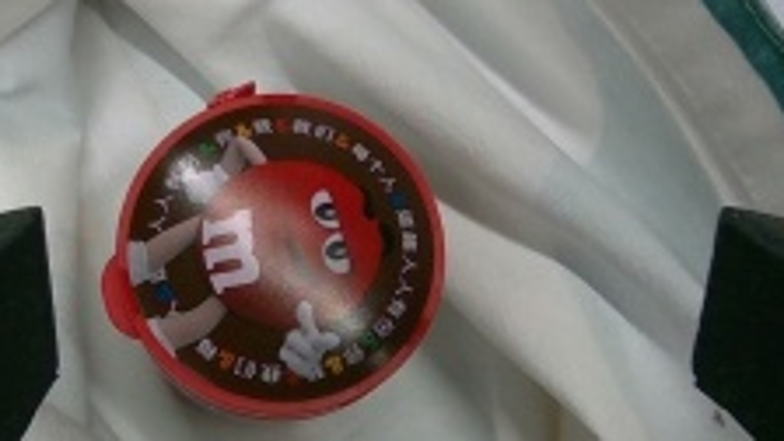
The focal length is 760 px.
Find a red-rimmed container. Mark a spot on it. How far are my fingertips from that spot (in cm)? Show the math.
Where the fingertips would meet: pixel (370, 236), depth ≈ 11.2 cm
Red-rimmed container: pixel (271, 278), depth ≈ 14.2 cm
Forward = object depth − fingertip depth = 14.2 − 11.2 = 3.0 cm
Right of the fingertips ≈ -1.6 cm
Down from the fingertips ≈ 1.0 cm
Distance = √(forward² + right² + down²) = √(3.0² + (-1.6)² + 1.0²) = 3.5 cm
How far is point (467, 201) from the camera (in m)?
0.19
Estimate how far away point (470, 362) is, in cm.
21.5
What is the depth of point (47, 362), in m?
0.10
